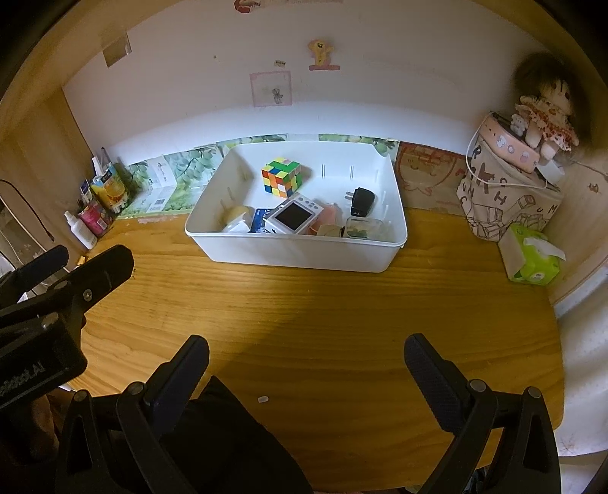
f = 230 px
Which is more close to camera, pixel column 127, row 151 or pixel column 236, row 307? pixel column 236, row 307
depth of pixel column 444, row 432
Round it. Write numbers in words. twenty-one centimetres
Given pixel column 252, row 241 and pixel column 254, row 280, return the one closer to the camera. pixel column 252, row 241
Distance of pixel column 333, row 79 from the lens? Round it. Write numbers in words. twenty-nine centimetres
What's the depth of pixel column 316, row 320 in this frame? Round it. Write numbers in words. thirty-two centimetres
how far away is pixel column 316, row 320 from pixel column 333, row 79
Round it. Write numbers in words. thirty-eight centimetres
